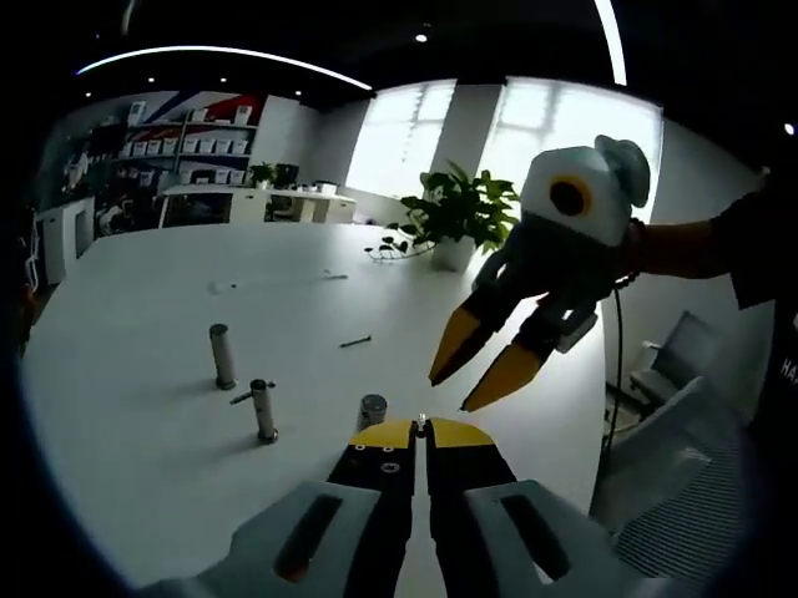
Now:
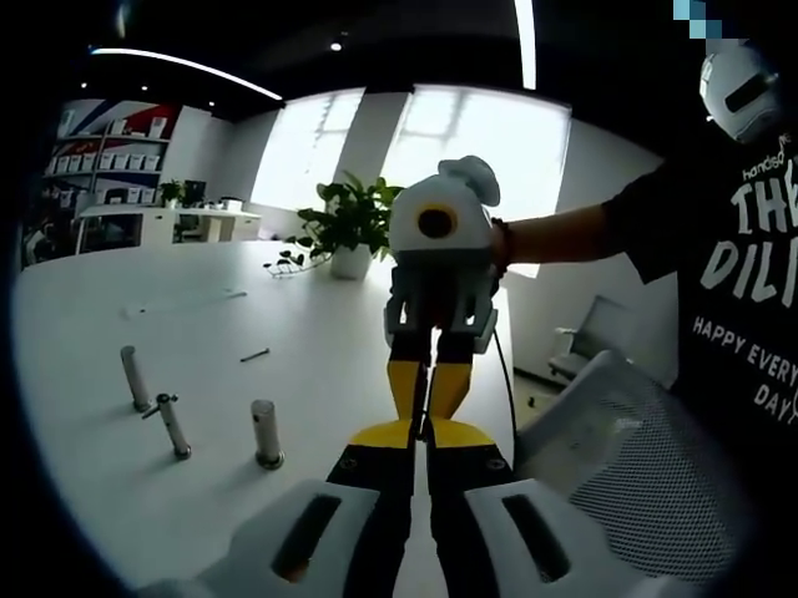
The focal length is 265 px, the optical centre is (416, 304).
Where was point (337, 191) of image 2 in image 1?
[441, 180]
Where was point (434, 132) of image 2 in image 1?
[530, 126]
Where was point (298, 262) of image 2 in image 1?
[401, 249]
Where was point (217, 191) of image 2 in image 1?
[309, 175]
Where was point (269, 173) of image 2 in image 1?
[364, 160]
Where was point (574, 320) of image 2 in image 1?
[660, 335]
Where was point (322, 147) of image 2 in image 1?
[417, 137]
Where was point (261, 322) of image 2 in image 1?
[363, 306]
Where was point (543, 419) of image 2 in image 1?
[630, 439]
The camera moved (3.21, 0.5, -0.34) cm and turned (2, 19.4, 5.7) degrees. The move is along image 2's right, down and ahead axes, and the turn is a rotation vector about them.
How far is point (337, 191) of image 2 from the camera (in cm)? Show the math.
Same point in image 1: (441, 180)
Lens distortion: too large to triangulate
Estimated depth ~ 77.7 cm
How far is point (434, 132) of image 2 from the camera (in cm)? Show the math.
Same point in image 1: (530, 126)
Lens distortion: too large to triangulate
Estimated depth ~ 242.6 cm
